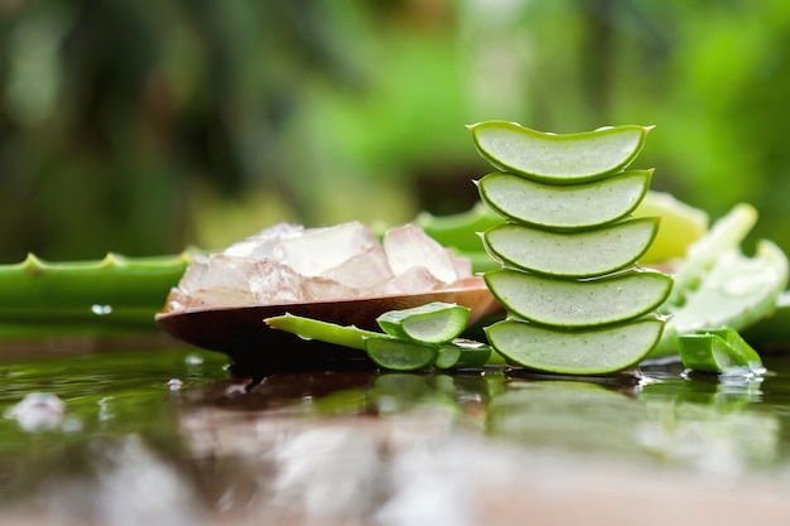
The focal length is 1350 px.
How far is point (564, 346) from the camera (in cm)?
41.0
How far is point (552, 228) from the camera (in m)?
0.401
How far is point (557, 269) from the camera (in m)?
0.404
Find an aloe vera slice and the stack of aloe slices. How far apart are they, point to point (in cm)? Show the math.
Aloe vera slice: at (578, 297), depth ≈ 40.6 cm
Stack of aloe slices: at (571, 247), depth ≈ 40.3 cm
Gap across the image ≈ 1.5 cm
Depth gap = 40.6 − 40.3 = 0.3 cm
Total distance = √(gap across the image² + depth gap²) = √(1.5² + 0.3²) = 1.5 cm
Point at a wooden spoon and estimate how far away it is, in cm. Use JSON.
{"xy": [295, 350], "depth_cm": 43.3}
